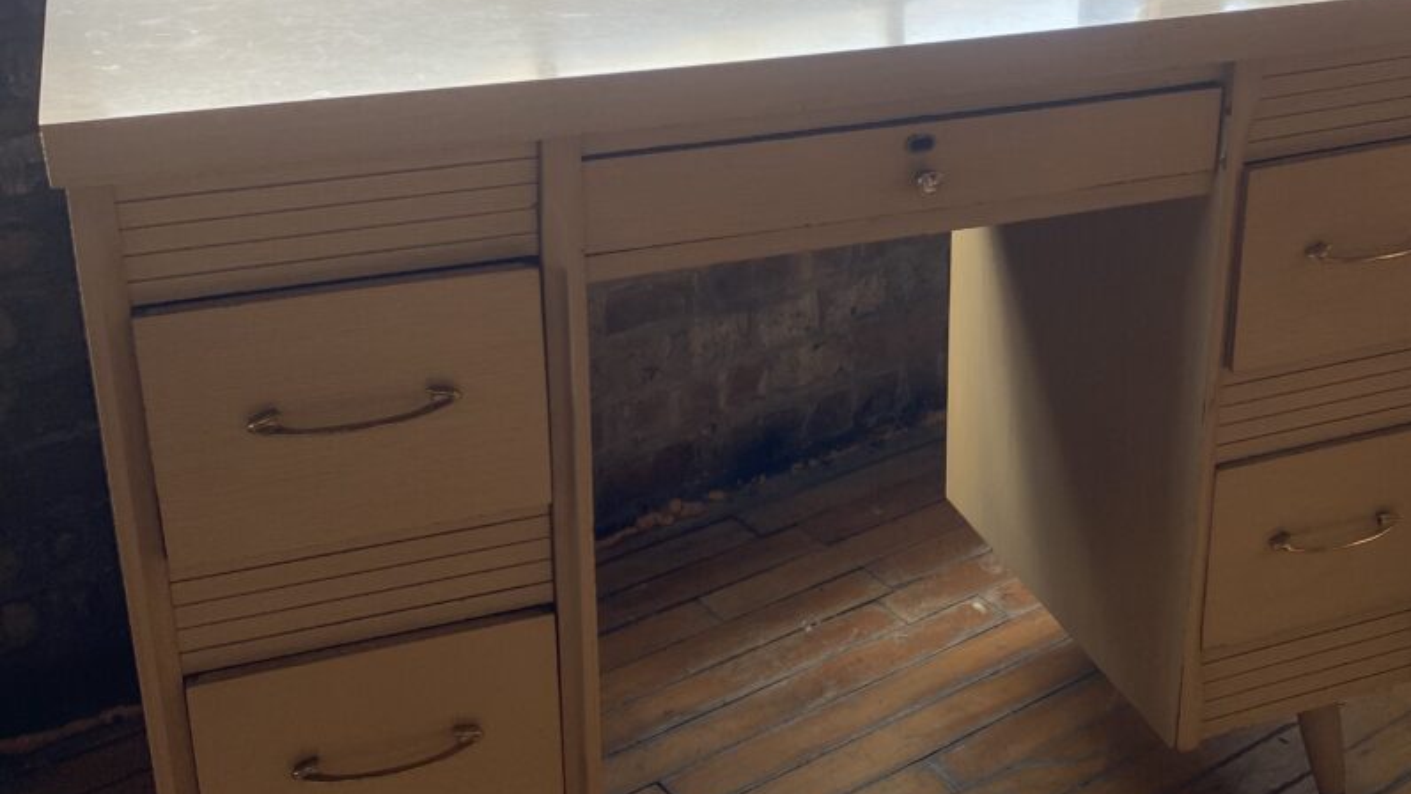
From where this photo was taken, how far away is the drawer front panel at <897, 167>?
Roughly 2.05 m
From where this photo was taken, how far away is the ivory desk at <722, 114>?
Roughly 1.96 m
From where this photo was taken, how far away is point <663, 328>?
Roughly 3.03 m
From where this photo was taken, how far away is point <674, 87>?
Roughly 1.94 m
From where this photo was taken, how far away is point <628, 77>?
Roughly 1.93 m
